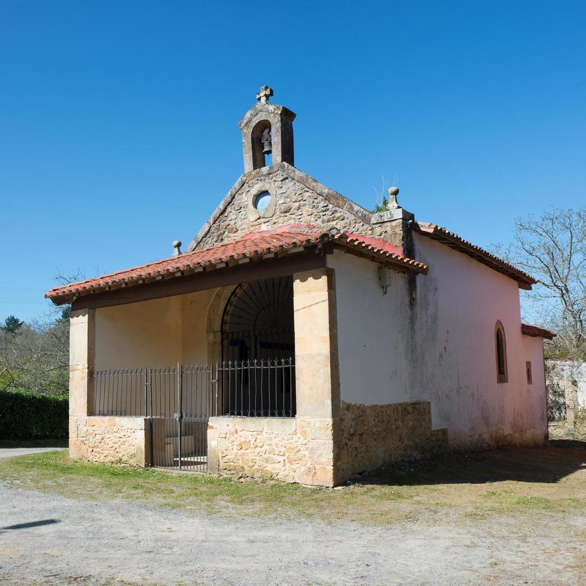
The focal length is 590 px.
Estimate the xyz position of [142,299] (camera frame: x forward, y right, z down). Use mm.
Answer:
(10203, -2608, 119)

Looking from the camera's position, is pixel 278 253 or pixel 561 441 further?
pixel 561 441

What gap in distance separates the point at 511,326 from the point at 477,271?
2.78m

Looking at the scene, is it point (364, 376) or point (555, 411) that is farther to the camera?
point (555, 411)

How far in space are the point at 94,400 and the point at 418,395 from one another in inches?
233

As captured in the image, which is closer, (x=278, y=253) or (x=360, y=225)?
(x=278, y=253)

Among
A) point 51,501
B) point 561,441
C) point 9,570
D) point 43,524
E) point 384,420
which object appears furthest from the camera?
point 561,441

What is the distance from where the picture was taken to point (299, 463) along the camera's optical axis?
25.3 feet

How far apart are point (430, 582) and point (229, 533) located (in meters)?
2.14

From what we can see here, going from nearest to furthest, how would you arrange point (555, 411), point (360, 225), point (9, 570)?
1. point (9, 570)
2. point (360, 225)
3. point (555, 411)

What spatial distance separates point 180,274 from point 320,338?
8.56ft

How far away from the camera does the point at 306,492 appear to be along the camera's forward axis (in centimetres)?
731

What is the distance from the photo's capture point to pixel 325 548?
5035 mm

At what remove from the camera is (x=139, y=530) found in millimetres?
5742

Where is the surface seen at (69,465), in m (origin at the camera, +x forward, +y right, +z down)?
(10.32, -3.92, 3.03)

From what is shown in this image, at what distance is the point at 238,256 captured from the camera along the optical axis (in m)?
8.12

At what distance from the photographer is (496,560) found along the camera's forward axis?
15.3 ft

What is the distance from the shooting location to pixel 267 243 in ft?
27.6

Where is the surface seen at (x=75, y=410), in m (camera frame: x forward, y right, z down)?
(11.12, -4.12, 2.22)

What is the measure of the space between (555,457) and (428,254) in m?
5.36

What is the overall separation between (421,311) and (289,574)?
21.8 feet

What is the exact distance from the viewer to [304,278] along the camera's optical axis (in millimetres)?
7969

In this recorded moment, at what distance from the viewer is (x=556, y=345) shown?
2639 centimetres
